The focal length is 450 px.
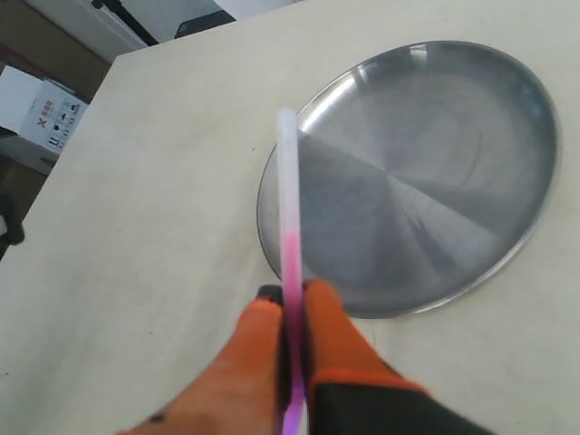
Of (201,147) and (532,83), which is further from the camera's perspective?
(201,147)

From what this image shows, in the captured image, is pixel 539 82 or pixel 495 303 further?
pixel 539 82

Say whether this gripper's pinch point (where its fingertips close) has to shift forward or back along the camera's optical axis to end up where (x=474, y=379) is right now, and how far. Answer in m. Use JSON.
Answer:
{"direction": "forward", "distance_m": 0.158}

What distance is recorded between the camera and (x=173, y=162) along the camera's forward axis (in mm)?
606

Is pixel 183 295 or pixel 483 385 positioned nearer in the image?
pixel 483 385

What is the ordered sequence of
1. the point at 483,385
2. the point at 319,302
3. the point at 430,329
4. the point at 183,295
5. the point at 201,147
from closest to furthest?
1. the point at 319,302
2. the point at 483,385
3. the point at 430,329
4. the point at 183,295
5. the point at 201,147

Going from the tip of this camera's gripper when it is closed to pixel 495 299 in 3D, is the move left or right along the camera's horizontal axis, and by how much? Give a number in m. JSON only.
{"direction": "right", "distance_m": 0.132}

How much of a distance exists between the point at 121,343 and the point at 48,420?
0.427ft

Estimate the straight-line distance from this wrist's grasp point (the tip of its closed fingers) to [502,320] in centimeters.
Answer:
21.5

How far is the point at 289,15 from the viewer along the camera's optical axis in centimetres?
60.2

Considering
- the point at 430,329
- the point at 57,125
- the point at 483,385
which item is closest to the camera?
the point at 483,385

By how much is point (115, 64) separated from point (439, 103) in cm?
72.9

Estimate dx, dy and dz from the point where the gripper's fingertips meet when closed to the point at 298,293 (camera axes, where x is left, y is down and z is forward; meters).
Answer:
(-0.001, -0.011, -0.013)

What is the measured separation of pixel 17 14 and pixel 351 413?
1911 mm

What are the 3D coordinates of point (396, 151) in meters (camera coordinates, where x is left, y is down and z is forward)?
(-0.094, -0.040, 0.390)

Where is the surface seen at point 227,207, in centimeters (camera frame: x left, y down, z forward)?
(6.9, 1.0, 49.7)

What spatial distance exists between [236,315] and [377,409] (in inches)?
14.39

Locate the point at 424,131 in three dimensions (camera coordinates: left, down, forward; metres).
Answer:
(-0.116, -0.057, 0.382)

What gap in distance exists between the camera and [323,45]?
0.527 m

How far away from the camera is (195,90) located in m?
0.662

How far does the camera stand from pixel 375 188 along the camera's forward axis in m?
0.385

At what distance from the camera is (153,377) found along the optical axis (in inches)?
17.51

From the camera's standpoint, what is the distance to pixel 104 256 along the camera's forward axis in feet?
1.969

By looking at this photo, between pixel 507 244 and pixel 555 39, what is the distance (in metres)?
0.178

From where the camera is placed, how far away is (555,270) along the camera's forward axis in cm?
27.9

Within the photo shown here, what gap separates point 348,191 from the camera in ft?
1.314

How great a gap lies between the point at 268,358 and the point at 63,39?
1929mm
